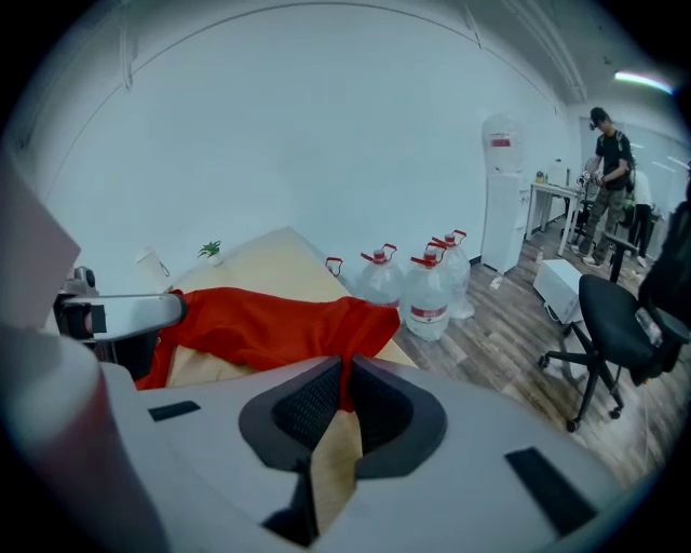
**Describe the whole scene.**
A gripper is holding a piece of red fabric over a light wooden table beside a plain white wall, with a small green plant on the table. Big clear bottles with red handles and a water dispenser stand along the wall. On the right there is a black office chair on a wood-look floor, and people are standing near a white table in the background.

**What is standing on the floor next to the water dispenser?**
Large clear water bottles

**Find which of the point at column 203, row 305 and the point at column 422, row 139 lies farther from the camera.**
The point at column 422, row 139

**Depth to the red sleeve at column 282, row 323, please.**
Approximately 17.2 centimetres

